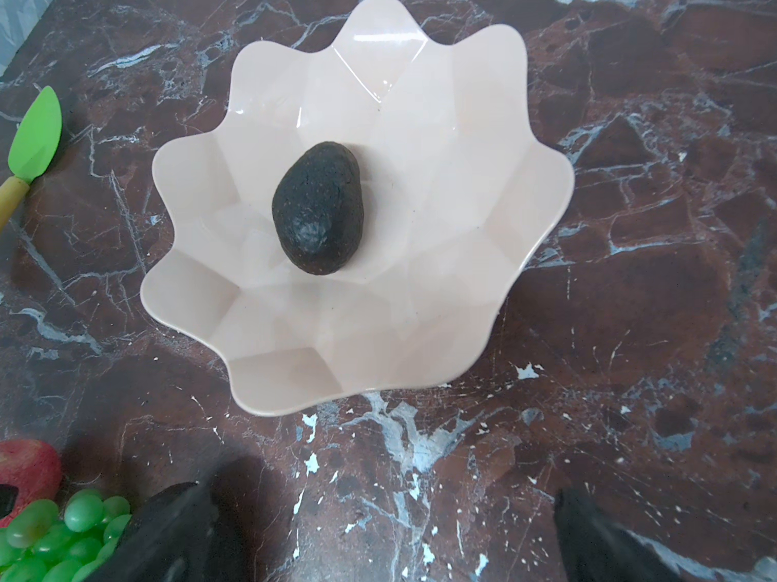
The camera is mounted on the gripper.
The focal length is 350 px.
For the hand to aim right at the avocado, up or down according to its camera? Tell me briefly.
Up, in the camera frame.

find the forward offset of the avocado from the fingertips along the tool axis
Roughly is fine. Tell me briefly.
Looks like 146 mm.

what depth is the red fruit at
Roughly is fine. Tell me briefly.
Approximately 230 mm.

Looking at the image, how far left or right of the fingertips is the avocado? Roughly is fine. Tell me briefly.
Around 34 mm left.

